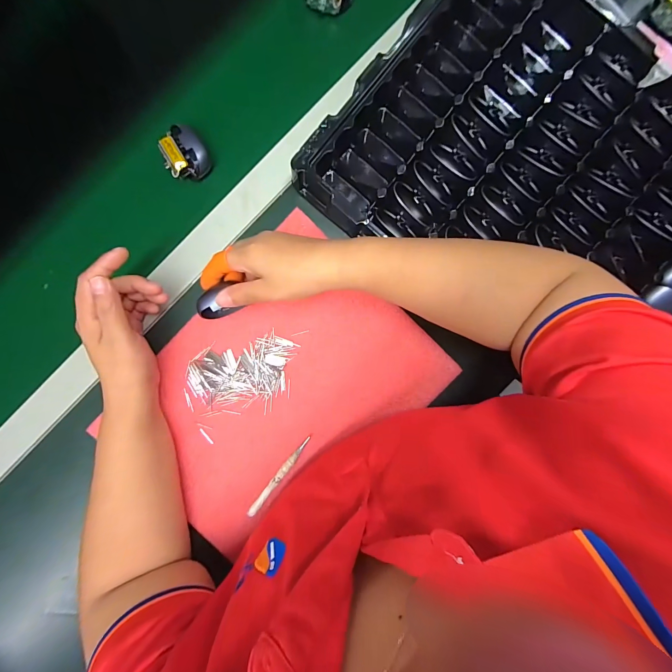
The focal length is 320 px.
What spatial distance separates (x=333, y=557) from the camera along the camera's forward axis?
22.0cm

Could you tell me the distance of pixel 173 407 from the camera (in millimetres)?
363

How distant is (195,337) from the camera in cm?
36.2

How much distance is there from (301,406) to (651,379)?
29.1cm

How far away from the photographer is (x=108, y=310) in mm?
283

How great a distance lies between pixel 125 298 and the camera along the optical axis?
0.327m

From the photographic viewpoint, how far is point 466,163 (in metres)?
0.348

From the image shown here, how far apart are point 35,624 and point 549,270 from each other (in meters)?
0.745

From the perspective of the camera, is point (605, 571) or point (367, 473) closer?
point (605, 571)

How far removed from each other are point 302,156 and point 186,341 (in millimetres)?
236

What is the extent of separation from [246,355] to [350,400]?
13.0 cm

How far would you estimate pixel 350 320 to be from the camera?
0.365 m

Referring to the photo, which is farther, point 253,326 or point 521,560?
point 253,326

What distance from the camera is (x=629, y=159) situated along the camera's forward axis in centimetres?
35.2

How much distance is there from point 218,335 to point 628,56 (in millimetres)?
532

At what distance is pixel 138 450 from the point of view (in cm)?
32.0

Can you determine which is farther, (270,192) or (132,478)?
(270,192)

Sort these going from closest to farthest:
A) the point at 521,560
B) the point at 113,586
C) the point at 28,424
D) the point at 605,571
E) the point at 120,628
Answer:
the point at 605,571 → the point at 521,560 → the point at 120,628 → the point at 113,586 → the point at 28,424

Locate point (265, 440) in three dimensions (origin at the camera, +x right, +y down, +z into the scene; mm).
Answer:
(-81, 119, 365)

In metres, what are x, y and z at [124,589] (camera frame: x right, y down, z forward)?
(-0.212, 0.254, 0.321)

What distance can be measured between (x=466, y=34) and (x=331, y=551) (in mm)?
535

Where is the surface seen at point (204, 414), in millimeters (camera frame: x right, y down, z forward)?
(-149, 89, 363)

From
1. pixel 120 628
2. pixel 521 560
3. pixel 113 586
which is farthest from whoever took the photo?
pixel 113 586
